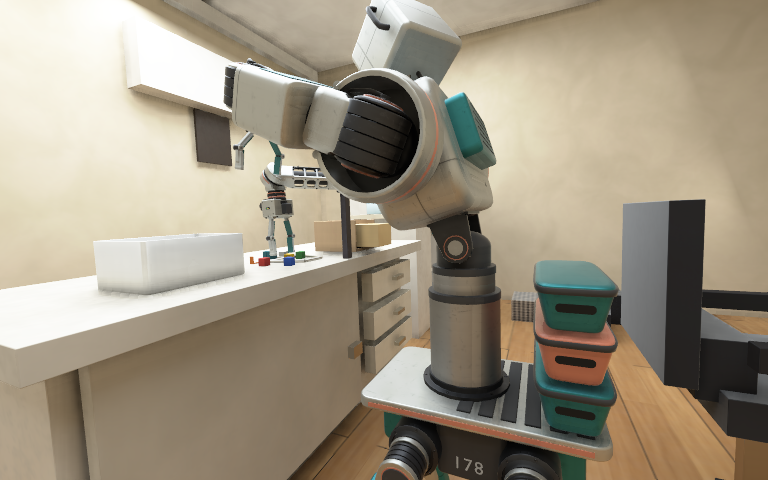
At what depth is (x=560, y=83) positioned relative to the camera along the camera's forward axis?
3.196m

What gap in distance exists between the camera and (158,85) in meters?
2.397

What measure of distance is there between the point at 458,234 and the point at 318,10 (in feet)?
10.457

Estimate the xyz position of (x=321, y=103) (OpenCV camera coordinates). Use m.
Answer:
(-0.096, -0.209, 0.513)

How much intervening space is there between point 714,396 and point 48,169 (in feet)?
10.065

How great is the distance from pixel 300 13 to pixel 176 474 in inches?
136.66

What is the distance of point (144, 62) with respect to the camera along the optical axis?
91.04 inches

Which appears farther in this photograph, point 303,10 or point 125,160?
point 303,10

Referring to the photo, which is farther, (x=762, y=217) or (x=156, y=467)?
(x=762, y=217)

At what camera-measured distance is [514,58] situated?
131.61 inches

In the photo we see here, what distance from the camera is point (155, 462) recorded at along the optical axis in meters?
0.721

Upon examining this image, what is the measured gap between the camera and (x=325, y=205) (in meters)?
4.428

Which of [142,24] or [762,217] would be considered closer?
[142,24]

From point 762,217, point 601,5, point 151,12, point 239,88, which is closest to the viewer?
point 239,88

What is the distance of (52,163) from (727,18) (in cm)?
494.2

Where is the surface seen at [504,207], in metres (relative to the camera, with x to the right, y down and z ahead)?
(1.257, -0.339, 3.500)

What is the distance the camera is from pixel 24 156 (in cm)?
188.8

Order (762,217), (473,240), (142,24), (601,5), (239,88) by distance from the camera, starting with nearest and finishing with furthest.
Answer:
(239,88), (473,240), (142,24), (762,217), (601,5)

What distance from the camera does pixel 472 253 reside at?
2.325 feet

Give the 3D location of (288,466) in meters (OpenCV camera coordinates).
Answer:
(-0.314, 0.744, 1.103)

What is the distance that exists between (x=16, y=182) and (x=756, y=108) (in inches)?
200.61

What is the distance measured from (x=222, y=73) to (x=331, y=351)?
2702 millimetres

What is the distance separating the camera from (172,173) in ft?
8.693
